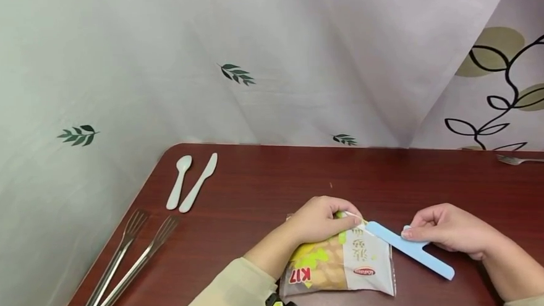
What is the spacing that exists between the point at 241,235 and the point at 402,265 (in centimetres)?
28.4

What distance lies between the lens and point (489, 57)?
400mm

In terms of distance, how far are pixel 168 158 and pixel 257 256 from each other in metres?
0.39

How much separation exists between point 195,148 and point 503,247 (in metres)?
0.64

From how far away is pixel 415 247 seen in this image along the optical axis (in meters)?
0.43

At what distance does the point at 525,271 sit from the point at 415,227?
152 millimetres

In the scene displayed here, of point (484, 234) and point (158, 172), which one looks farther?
point (158, 172)

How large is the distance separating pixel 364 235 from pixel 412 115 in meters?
0.23

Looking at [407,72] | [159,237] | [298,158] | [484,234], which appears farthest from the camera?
[298,158]

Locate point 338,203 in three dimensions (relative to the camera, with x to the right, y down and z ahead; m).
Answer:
(0.114, 0.096, 0.478)

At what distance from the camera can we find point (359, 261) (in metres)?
0.43

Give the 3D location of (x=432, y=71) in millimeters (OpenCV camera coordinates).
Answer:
(191, -108, 319)

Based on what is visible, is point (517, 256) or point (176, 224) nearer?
point (517, 256)

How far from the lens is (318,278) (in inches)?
17.21

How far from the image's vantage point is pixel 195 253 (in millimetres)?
532

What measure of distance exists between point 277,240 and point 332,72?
0.32 metres

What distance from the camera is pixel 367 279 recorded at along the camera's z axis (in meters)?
0.42

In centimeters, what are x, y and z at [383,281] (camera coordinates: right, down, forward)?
(16.6, 21.2, 40.6)

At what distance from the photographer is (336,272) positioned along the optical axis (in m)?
0.43

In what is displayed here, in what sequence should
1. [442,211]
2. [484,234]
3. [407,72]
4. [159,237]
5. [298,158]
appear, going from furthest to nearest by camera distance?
[298,158]
[159,237]
[442,211]
[484,234]
[407,72]

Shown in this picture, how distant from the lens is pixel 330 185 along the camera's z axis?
583 mm

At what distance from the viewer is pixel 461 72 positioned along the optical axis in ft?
1.42

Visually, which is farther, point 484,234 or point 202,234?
point 202,234
